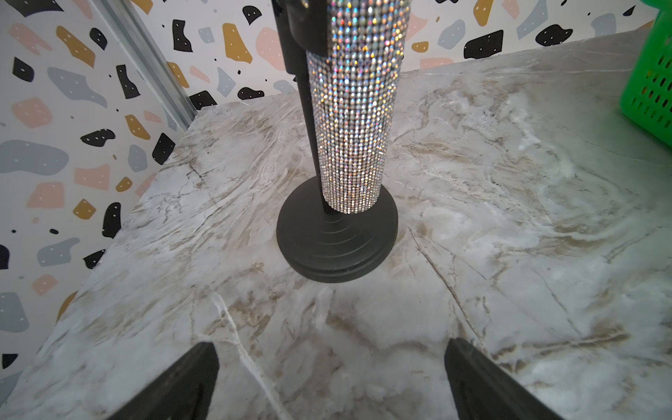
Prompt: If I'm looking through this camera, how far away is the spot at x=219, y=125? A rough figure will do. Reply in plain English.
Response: The depth at the spot at x=219, y=125 is 15 in.

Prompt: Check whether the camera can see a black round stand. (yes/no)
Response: Yes.

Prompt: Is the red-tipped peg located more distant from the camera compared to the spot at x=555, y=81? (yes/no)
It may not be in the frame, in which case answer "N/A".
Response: N/A

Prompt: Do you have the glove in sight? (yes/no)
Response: No.

